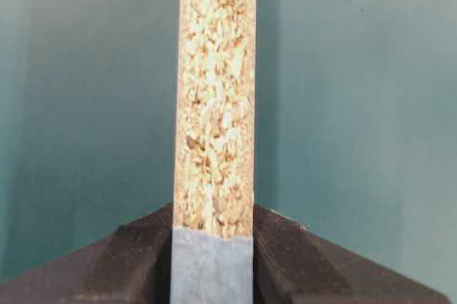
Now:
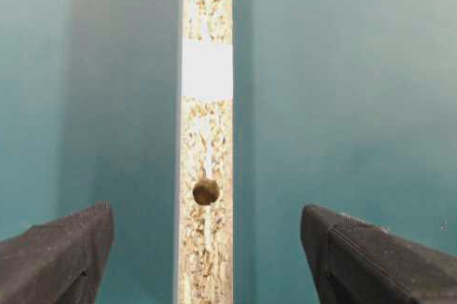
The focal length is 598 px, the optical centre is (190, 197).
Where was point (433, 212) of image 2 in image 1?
out of view
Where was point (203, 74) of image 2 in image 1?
[205, 288]
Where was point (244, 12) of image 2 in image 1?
[267, 107]
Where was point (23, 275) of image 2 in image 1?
on the gripper
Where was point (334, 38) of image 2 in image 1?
[392, 146]
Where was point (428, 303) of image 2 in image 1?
on the gripper
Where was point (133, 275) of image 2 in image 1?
out of view
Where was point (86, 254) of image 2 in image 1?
on the gripper
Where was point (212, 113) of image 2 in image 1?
out of view
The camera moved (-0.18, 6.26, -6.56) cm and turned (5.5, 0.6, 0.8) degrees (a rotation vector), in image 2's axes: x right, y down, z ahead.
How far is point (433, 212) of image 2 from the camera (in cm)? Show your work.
In image 1: out of view, so can't triangulate
Estimated depth ≈ 21.8 cm
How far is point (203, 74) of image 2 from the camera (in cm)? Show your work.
In image 1: (205, 288)
Lens distortion: small
Corrected for the turn = (205, 288) rotated by (-5.5, -0.6, -0.8) degrees = (201, 348)
Parallax in y = 348 − 74 = 274 px
Pixels from centre = 348 − 197 = 151 px
Depth = (focal length × move down − pixels from centre × move ahead) ÷ parallax = (598 × 6.26 − 151 × (-6.56)) ÷ 274 = (3743.48 − (-990.56)) ÷ 274 = 4734.04 ÷ 274 = 17.3 cm
